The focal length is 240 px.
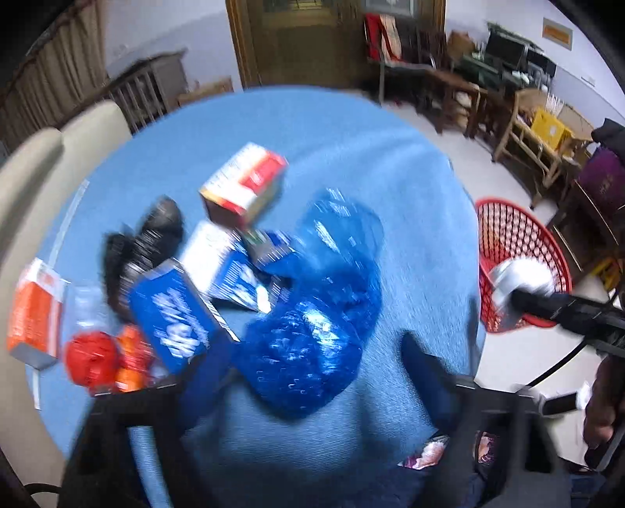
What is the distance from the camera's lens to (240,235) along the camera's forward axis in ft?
0.669

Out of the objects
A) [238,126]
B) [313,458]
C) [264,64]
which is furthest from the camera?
[264,64]

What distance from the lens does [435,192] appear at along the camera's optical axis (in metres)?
0.242

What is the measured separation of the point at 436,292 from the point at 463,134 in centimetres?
212.1

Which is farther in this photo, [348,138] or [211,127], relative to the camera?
[211,127]

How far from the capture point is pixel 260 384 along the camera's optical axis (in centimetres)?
11.4

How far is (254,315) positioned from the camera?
18.6 cm

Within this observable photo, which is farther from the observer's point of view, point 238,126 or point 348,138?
point 238,126

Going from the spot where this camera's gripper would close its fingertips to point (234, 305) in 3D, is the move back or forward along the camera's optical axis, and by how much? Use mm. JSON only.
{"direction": "forward", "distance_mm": 61}

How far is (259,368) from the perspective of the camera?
0.113m

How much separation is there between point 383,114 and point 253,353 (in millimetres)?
446

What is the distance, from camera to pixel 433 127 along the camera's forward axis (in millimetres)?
1547

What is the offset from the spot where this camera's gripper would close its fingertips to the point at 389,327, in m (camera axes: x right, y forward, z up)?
(0.059, 0.041, -0.011)

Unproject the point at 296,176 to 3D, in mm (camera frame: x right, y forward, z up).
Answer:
(-18, 273, 109)

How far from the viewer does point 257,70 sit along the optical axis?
178.5cm

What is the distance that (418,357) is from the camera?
8.1 cm

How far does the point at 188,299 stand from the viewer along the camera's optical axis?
0.139m

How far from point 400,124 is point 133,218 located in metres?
0.456

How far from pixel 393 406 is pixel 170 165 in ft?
1.473

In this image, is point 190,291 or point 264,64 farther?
point 264,64

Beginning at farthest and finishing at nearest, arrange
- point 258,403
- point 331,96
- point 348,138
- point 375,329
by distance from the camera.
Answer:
point 331,96 → point 348,138 → point 375,329 → point 258,403

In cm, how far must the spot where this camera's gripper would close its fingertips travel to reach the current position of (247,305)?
7.2

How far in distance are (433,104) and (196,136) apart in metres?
2.363

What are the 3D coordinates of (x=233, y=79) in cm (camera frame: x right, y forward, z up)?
(-79.0, 178.9, 191.6)

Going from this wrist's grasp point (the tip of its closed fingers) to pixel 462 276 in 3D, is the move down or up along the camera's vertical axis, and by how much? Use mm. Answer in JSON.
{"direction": "up", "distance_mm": 27}

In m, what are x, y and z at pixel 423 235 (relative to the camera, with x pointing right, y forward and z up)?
(0.108, 0.211, 0.031)

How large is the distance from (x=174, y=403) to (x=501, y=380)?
97.4 centimetres
